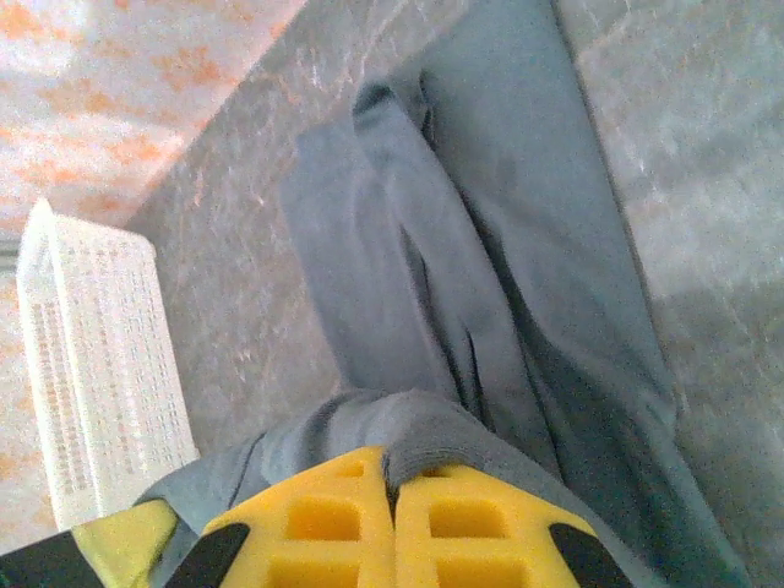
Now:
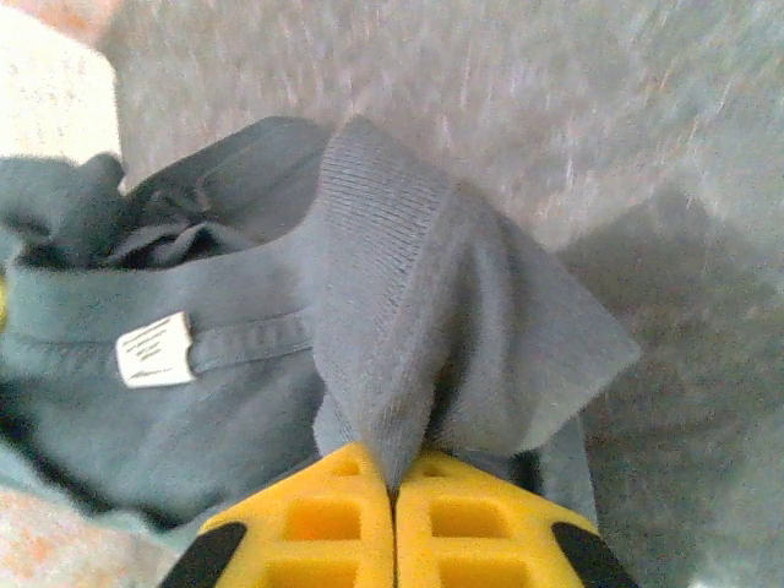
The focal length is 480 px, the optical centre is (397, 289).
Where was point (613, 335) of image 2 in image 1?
moved
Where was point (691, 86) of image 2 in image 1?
out of view
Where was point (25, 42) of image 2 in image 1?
[79, 245]
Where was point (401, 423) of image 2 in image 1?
moved
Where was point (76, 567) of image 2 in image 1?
out of view
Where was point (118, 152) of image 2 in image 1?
[164, 324]
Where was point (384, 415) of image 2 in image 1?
moved
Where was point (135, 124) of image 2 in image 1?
[181, 298]
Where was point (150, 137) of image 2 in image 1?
[200, 312]
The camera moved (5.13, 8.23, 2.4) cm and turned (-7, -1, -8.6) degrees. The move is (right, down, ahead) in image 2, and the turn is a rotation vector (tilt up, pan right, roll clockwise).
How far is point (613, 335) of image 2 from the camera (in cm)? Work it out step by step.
Same point in image 1: it moved, so can't triangulate
Estimated depth: about 8.2 cm
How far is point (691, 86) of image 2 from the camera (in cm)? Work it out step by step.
Same point in image 1: out of view, so can't triangulate
Estimated depth: about 14.3 cm
